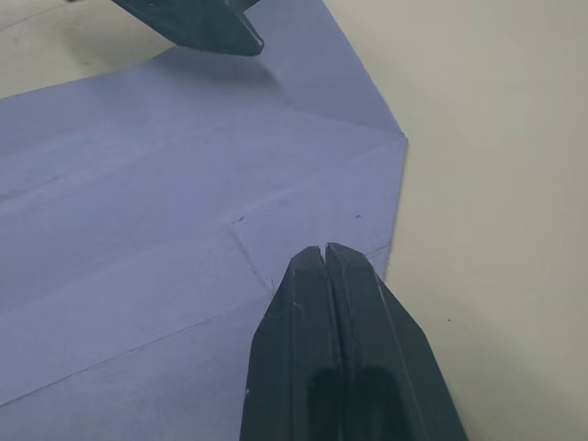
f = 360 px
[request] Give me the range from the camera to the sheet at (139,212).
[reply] Roughly 11.5cm from the viewpoint.
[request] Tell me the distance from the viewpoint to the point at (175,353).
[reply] 8.7cm or so.
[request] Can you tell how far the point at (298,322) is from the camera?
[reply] Its depth is about 6.3cm.
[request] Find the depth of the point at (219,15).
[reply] I'd estimate 12.0cm.
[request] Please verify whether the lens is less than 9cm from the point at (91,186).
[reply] no
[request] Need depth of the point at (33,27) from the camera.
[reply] That's 19.4cm.
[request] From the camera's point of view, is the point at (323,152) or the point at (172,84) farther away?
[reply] The point at (172,84) is more distant.
